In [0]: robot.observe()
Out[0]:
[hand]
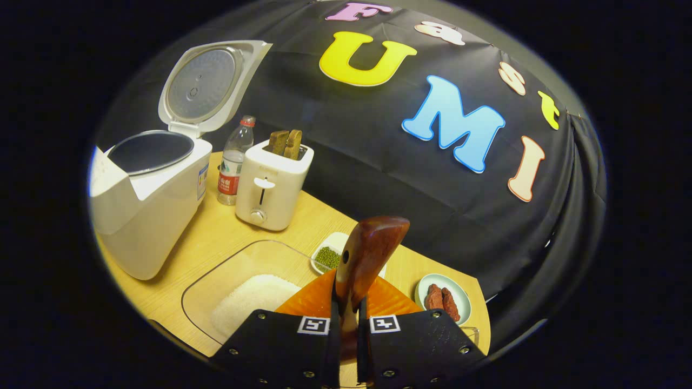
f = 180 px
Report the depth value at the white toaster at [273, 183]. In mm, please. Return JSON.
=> {"result_mm": 264}
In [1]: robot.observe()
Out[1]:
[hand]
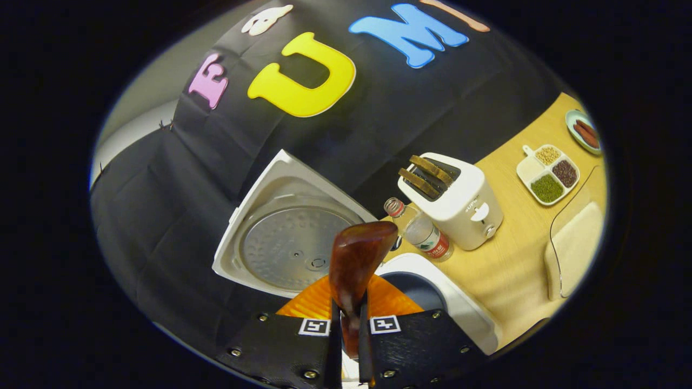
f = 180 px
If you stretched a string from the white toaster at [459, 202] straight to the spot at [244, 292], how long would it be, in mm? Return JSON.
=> {"result_mm": 1114}
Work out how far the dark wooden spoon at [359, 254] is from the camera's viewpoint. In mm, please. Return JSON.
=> {"result_mm": 74}
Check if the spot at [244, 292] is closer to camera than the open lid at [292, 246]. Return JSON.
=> {"result": false}
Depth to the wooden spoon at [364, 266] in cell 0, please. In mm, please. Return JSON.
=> {"result_mm": 78}
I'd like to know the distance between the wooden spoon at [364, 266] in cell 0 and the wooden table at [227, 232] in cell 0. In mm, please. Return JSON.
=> {"result_mm": 299}
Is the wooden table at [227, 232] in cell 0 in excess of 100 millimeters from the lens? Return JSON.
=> {"result": true}
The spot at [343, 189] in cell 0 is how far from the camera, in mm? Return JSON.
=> {"result_mm": 585}
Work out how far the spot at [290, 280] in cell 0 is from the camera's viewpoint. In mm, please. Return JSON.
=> {"result_mm": 241}
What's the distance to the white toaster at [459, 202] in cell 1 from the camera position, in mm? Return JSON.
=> {"result_mm": 209}
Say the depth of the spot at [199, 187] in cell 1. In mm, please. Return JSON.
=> {"result_mm": 622}
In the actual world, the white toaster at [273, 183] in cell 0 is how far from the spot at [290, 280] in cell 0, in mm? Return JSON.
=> {"result_mm": 180}
